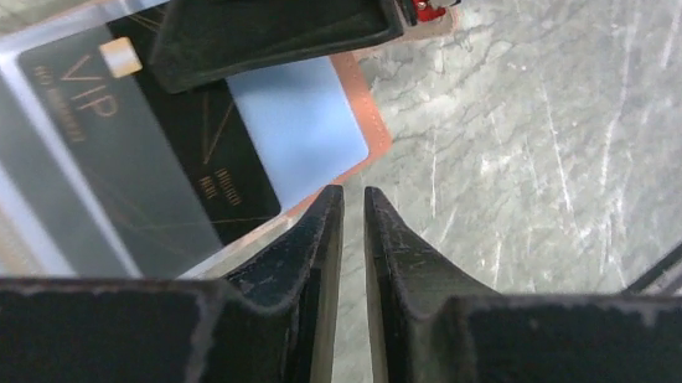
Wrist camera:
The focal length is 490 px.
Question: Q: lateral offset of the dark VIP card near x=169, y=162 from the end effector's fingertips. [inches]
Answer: Left by 2.6 inches.

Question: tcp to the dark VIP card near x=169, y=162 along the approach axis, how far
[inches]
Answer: 0.7 inches.

